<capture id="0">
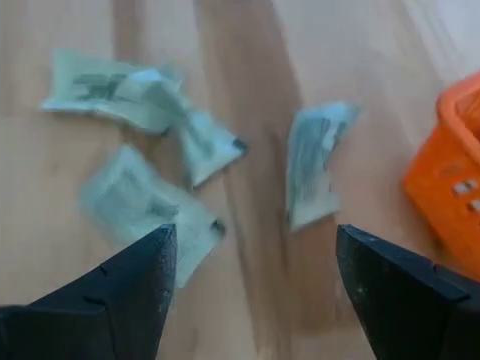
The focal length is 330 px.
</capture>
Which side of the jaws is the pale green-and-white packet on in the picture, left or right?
left

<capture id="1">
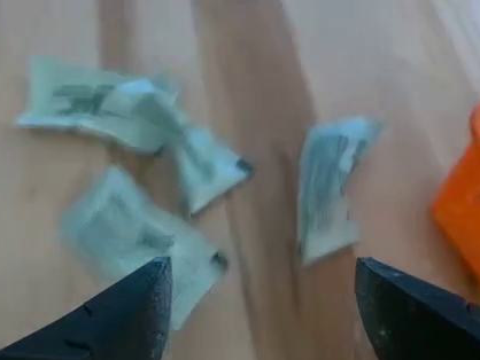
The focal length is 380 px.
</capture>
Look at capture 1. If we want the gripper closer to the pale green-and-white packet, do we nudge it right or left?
left

